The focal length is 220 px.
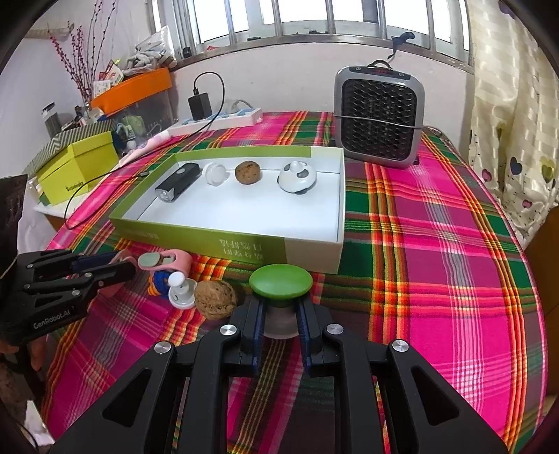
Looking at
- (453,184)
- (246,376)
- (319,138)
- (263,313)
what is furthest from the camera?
(319,138)

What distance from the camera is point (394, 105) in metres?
0.191

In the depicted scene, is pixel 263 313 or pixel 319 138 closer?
pixel 263 313

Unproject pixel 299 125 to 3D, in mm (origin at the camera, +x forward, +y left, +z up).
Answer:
(399, -44, 221)

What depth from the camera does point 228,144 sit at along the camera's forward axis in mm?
355

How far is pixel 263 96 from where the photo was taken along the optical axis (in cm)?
52.9

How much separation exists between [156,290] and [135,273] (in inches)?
1.35

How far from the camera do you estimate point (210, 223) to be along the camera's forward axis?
21.1cm

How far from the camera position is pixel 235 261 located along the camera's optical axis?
6.84 inches

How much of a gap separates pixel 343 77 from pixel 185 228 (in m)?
0.243

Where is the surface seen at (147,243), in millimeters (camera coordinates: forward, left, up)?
(197, 138, -10)

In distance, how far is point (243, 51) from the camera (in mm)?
434

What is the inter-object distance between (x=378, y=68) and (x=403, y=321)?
267 mm

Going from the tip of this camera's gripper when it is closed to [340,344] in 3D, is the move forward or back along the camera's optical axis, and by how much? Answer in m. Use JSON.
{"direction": "back", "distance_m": 0.059}

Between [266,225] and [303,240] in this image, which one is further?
[266,225]

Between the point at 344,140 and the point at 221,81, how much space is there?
0.498m

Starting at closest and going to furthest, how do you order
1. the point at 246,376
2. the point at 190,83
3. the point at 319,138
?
the point at 246,376 < the point at 319,138 < the point at 190,83

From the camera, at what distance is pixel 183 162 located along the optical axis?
0.287m

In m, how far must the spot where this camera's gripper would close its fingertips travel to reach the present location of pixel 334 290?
0.042

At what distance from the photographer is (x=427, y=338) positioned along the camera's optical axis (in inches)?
4.24

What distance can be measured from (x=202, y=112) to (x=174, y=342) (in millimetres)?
506

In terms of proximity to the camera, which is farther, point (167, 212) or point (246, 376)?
point (167, 212)

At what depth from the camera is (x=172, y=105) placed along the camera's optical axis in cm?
59.0

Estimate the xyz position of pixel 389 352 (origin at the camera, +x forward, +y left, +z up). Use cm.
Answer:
(6.3, -4.1, -4.4)

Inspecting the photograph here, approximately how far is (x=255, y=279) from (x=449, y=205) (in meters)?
0.237

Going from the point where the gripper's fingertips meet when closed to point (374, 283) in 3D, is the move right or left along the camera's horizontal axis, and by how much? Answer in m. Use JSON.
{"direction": "right", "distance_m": 0.070}

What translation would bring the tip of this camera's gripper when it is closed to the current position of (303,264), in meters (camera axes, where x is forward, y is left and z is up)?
(0.024, -0.017, 0.015)
